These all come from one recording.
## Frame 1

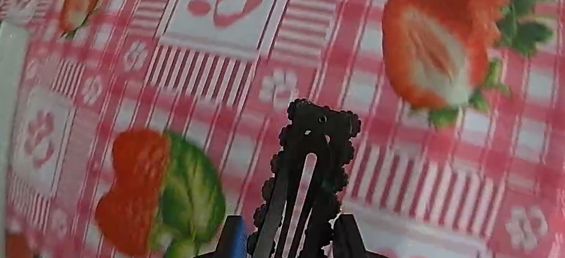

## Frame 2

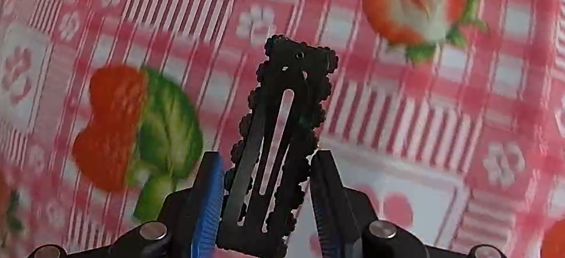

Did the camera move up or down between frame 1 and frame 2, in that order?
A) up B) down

B)

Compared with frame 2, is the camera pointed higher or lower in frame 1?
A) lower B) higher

B)

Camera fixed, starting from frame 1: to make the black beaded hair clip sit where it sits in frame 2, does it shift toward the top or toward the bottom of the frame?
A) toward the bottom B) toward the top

B)

